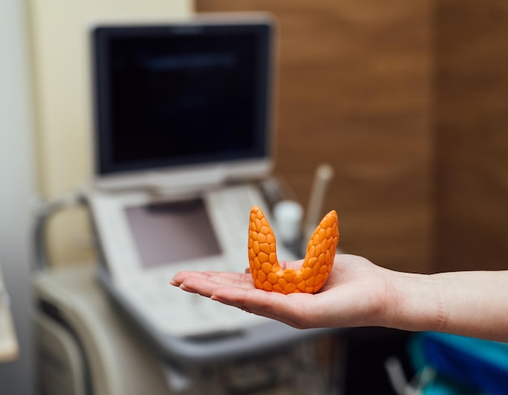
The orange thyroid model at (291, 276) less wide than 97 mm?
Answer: Yes.
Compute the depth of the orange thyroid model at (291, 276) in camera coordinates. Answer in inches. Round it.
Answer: Around 34 in.
